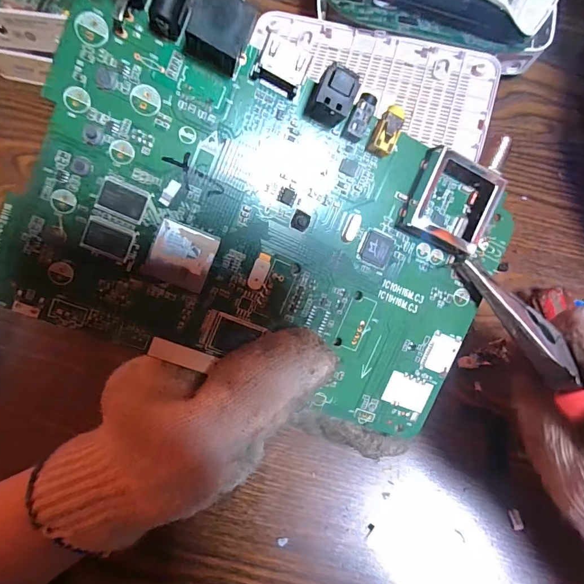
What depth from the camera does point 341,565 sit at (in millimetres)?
218

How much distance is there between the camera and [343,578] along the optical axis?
0.709 feet

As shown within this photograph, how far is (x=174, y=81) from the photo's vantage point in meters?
0.124

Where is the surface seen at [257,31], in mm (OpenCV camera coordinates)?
(-25, -191, 299)

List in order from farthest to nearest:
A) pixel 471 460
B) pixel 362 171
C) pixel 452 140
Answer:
1. pixel 452 140
2. pixel 471 460
3. pixel 362 171

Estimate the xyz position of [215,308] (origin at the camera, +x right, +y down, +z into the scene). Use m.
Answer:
(-0.026, 0.006, 0.137)

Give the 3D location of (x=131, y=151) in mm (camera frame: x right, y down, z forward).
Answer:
(-49, -43, 124)

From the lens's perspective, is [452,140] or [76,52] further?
[452,140]

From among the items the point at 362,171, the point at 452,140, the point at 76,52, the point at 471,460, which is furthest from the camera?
the point at 452,140

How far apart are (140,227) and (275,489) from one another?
177mm

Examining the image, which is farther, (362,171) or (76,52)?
(362,171)

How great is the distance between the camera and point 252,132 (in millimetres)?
131

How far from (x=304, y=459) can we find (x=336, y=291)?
13.7cm

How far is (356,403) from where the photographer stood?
15.4 centimetres

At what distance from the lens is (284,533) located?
0.733ft

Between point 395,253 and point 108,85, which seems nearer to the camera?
point 108,85

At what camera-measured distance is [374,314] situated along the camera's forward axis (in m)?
0.150

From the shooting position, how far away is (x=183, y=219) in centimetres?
13.0

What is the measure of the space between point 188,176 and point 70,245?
42 millimetres

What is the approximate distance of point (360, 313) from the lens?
0.490ft

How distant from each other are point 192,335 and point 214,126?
0.068m

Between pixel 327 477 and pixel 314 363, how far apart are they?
0.133 m
